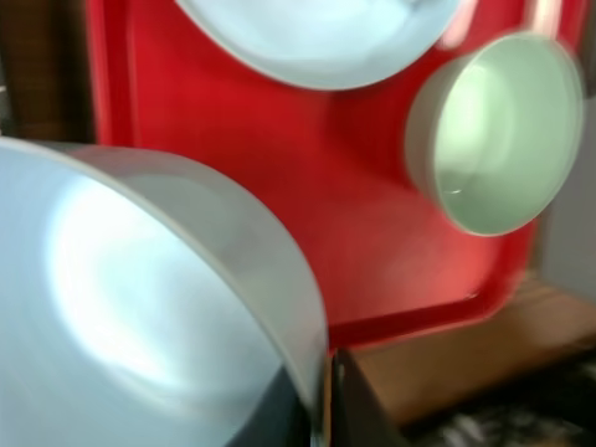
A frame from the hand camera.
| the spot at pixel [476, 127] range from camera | 27.4 centimetres. |
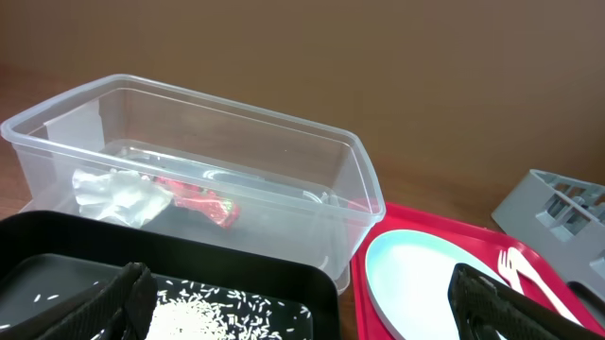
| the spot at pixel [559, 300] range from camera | 36.5 centimetres. |
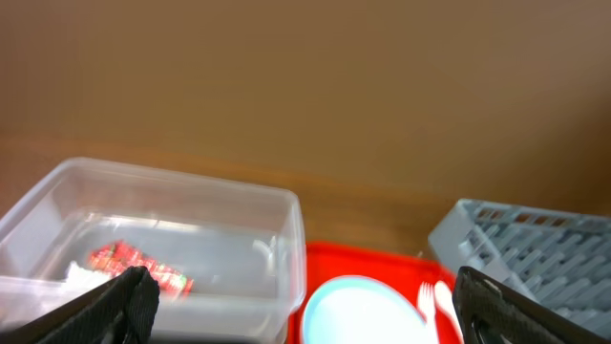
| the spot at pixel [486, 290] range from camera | 7.8 centimetres. |
